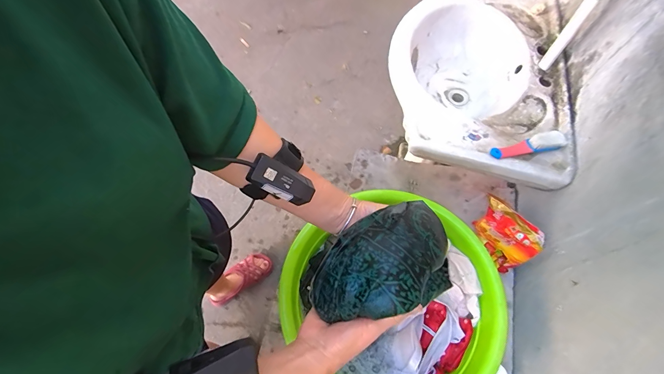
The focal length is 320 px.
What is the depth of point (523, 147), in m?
0.633
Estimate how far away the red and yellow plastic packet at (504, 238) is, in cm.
73.0
